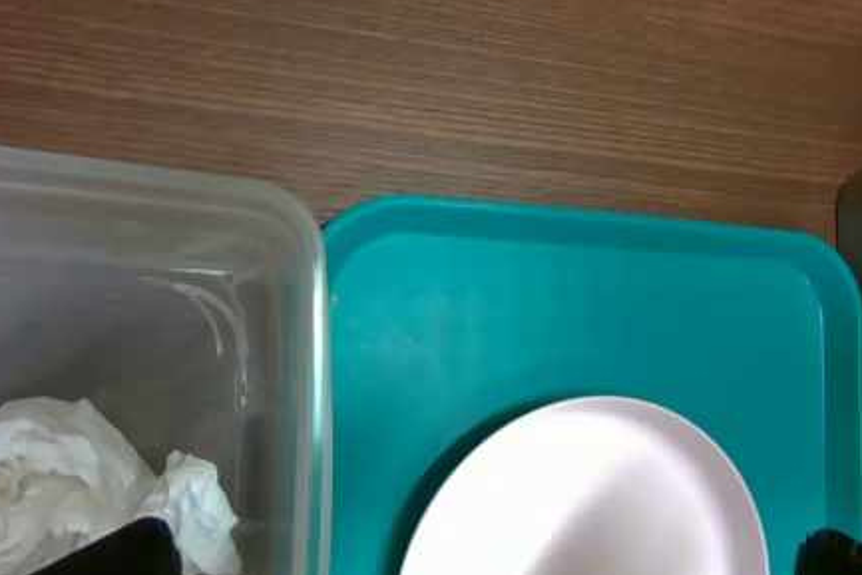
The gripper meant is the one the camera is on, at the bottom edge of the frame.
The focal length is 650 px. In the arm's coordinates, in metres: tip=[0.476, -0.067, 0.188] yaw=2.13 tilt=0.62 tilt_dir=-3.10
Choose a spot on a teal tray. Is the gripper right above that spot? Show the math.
Teal tray: pixel (516, 307)
Where the gripper would land: (335, 436)
Error right in the image: about 0.082 m
Error up in the image: about 0.059 m
Image right, in the arm's axes = (cos(yaw), sin(yaw)) = (cos(2.13), sin(2.13)) = (-0.531, 0.848)
Image up, in the arm's axes = (-sin(yaw), cos(yaw)) = (-0.848, -0.531)
Move = error right * image right + error up * image up = 0.082 * (-0.531, 0.848) + 0.059 * (-0.848, -0.531) = (-0.094, 0.038) m
New position = tip + move = (0.476, -0.067) + (-0.094, 0.038) = (0.382, -0.029) m
Length of the move = sqrt((-0.094)^2 + 0.038^2) = 0.101 m
Lined up (within 0.02 m)? 0.101 >= 0.02, so no
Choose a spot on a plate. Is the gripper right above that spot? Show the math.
Plate: pixel (582, 574)
Where the gripper would land: (335, 436)
Error right in the image: about 0.116 m
Error up in the image: about -0.067 m
Image right, in the arm's axes = (cos(yaw), sin(yaw)) = (cos(2.13), sin(2.13)) = (-0.531, 0.848)
Image up, in the arm's axes = (-sin(yaw), cos(yaw)) = (-0.848, -0.531)
Move = error right * image right + error up * image up = 0.116 * (-0.531, 0.848) + (-0.067) * (-0.848, -0.531) = (-0.005, 0.134) m
New position = tip + move = (0.476, -0.067) + (-0.005, 0.134) = (0.471, 0.067) m
Length of the move = sqrt((-0.005)^2 + 0.134^2) = 0.134 m
Lined up (within 0.02 m)? 0.134 >= 0.02, so no
